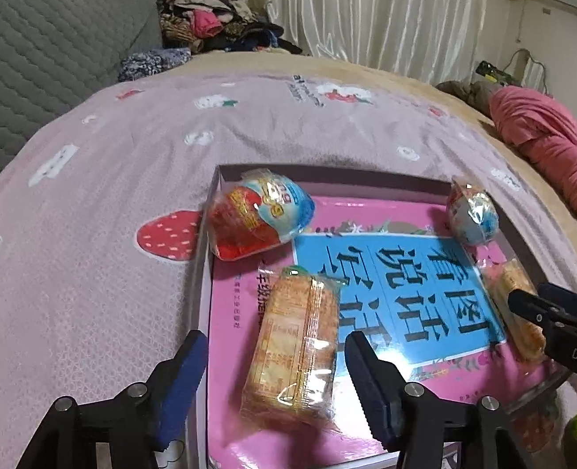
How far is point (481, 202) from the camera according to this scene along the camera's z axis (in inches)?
7.97

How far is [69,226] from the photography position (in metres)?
0.185

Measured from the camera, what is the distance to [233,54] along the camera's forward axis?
1074 mm

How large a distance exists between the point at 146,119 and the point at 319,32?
207.2 centimetres

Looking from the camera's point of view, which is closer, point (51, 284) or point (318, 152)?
point (51, 284)

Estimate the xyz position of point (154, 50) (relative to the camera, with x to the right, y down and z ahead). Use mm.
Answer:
(-572, -840, 901)

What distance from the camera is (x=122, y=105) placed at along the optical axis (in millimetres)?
402

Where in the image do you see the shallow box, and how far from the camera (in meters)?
(246,448), 0.101 meters

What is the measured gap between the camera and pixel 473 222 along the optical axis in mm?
198

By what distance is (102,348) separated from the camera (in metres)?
0.123

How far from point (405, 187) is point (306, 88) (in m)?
0.391

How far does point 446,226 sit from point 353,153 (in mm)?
133

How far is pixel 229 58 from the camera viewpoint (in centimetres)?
95.2

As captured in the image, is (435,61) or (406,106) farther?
(435,61)

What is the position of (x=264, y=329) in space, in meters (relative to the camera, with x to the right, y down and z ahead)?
(-0.011, 0.045, 0.124)

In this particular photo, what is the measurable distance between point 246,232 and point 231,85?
468 millimetres

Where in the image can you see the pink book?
[248, 298]

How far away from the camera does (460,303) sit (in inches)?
7.06

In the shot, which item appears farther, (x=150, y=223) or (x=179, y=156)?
(x=179, y=156)
